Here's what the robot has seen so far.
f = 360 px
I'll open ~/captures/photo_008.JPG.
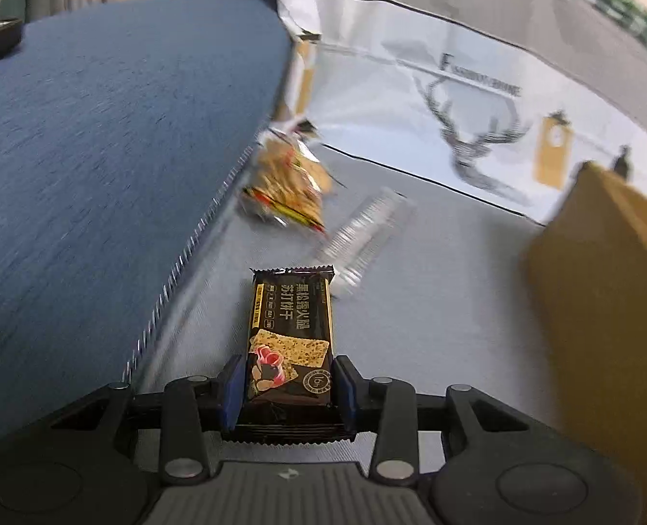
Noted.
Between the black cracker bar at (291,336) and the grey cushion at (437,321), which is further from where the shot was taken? the grey cushion
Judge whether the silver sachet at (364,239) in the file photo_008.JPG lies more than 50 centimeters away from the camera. nope
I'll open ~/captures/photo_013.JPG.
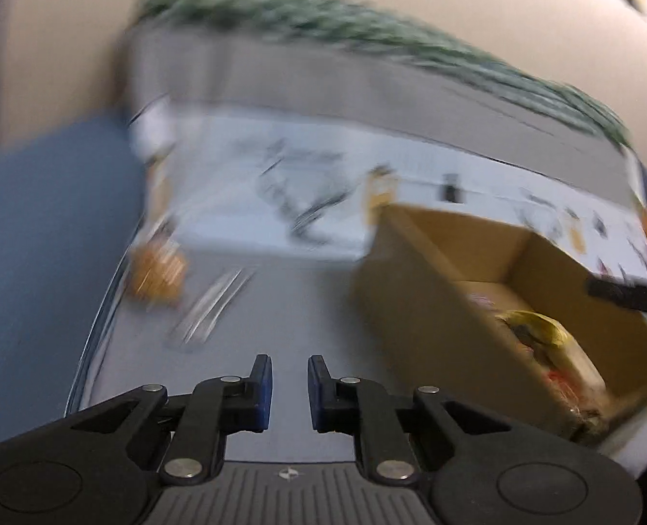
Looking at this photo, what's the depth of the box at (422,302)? 32.0 centimeters
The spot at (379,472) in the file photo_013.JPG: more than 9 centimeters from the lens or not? nope
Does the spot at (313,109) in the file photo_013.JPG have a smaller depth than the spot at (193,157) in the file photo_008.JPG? nope
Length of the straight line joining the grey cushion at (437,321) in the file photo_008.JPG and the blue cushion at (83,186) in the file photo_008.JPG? 23.3 centimeters
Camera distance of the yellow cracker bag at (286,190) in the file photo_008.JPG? 27.8 centimeters
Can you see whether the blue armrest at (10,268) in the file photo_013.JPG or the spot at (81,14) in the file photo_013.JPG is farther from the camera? the spot at (81,14) in the file photo_013.JPG
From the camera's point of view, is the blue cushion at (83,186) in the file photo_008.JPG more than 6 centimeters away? yep
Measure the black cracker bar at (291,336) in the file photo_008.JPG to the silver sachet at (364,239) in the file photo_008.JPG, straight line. 15.6 centimeters
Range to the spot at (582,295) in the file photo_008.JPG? 23.9 centimeters
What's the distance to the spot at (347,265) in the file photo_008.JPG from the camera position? 26.3 centimeters
